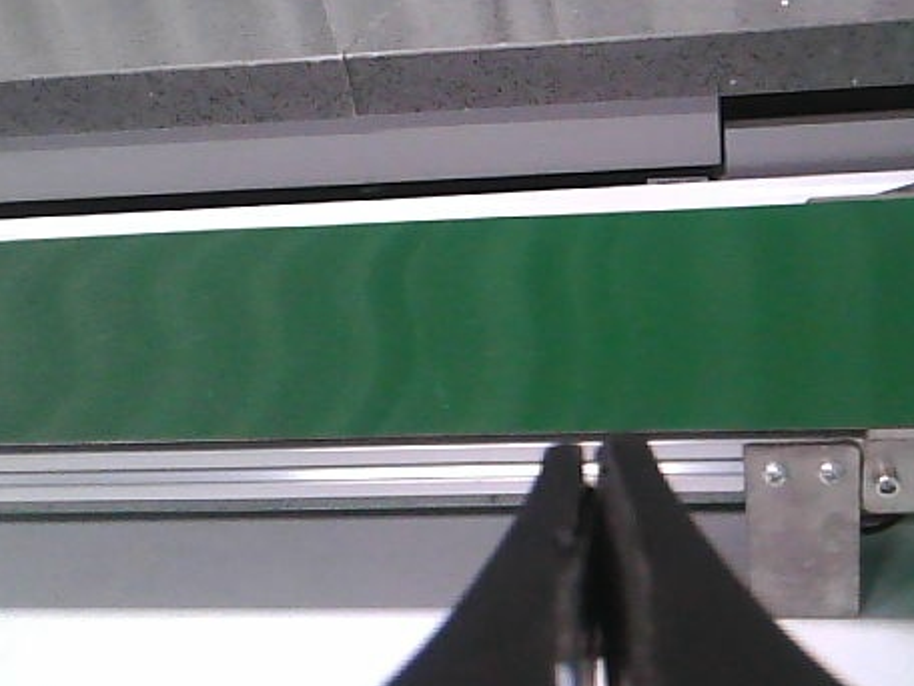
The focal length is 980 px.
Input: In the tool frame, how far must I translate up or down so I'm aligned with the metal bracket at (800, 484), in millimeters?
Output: 98 mm down
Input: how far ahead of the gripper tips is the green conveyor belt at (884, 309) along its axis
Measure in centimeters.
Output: 21.5 cm
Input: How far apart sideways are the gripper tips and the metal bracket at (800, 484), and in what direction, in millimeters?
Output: 59 mm to the right
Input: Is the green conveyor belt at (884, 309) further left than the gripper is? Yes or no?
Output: No
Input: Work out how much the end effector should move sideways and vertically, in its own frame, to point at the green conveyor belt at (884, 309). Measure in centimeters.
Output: 9.8 cm to the right, then 7.0 cm down
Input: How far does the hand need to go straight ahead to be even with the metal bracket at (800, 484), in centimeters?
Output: 15.2 cm
